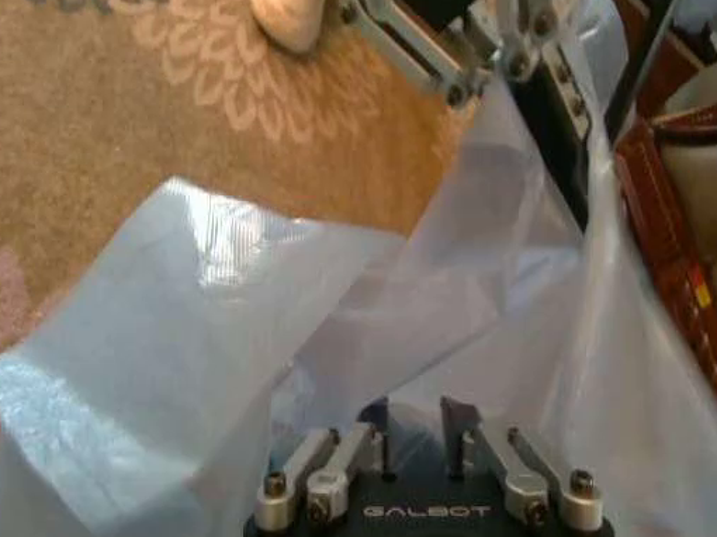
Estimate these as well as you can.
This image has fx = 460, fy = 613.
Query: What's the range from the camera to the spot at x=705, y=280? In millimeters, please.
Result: ~730 millimeters.
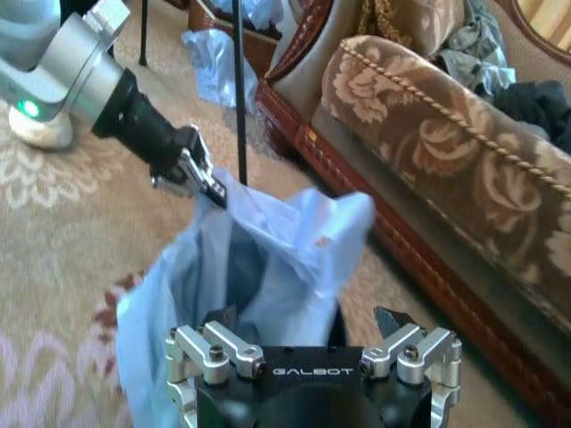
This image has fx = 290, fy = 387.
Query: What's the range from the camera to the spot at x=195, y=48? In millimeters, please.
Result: ~1358 millimeters.
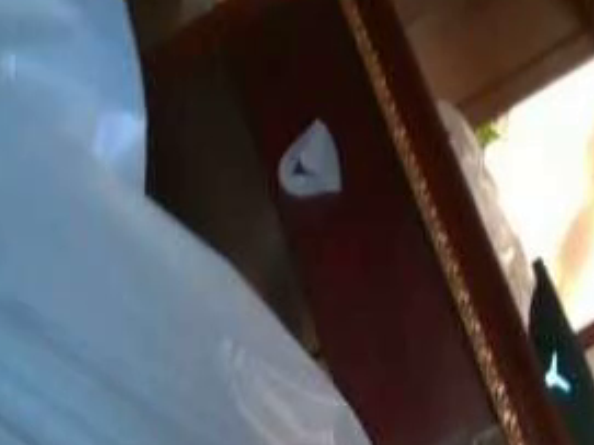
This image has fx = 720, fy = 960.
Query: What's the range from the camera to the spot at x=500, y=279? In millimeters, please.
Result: ~650 millimeters.
